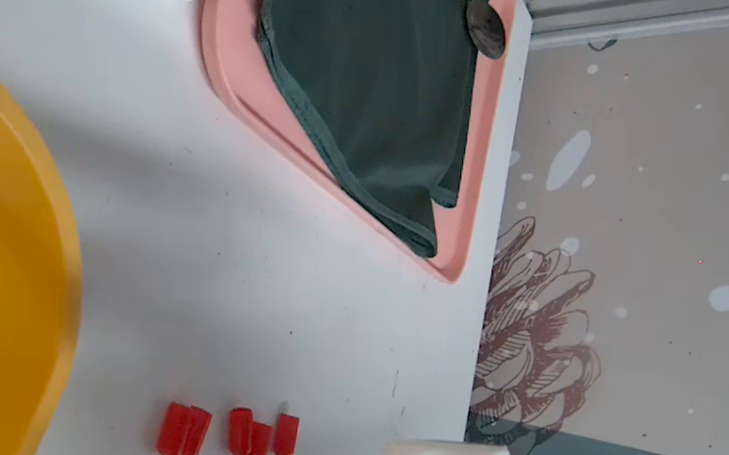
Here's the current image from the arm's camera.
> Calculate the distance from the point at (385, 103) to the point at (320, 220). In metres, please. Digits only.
0.092
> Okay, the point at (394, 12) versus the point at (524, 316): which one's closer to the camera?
point at (394, 12)
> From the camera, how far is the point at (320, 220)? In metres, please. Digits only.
0.384
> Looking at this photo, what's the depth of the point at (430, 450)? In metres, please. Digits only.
0.173
